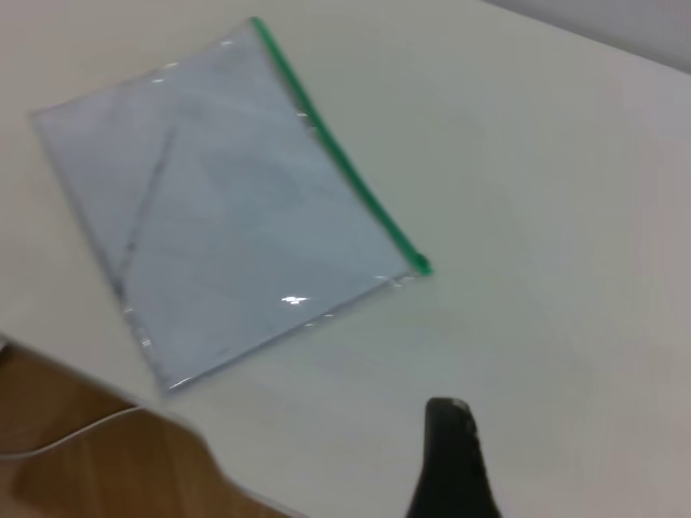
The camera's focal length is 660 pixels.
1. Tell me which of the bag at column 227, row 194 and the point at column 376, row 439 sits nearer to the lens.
The point at column 376, row 439.
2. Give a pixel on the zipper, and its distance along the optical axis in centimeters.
column 340, row 157, 60 centimetres
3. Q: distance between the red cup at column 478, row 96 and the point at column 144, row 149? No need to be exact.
No red cup in view.
